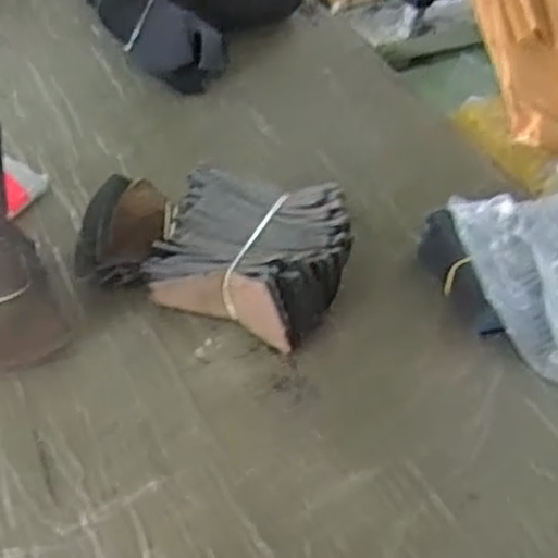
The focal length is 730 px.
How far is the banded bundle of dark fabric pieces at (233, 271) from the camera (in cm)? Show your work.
Edges: (170, 213), (341, 281)
Real size ≈ 15.1 cm
Apparent size = √((341 - 170)² + (281 - 213)²) = 184 px
Distance from the camera = focal length × real size / apparent size = 730 × 15.1 / 184 = 59.9 cm
